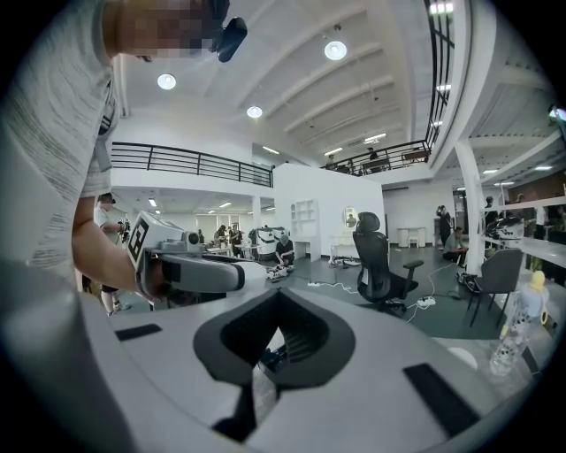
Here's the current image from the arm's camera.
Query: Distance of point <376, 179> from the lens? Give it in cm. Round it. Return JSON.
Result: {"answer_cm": 405}
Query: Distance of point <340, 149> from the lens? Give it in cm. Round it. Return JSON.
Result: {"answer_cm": 685}
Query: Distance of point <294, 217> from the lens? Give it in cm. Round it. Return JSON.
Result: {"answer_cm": 477}
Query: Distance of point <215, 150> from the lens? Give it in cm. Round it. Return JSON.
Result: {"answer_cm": 420}
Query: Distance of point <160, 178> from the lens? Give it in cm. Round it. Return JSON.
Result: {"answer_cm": 296}
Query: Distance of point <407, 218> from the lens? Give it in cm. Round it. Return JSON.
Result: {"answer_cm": 385}
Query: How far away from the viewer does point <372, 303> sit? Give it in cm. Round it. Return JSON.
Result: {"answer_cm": 133}
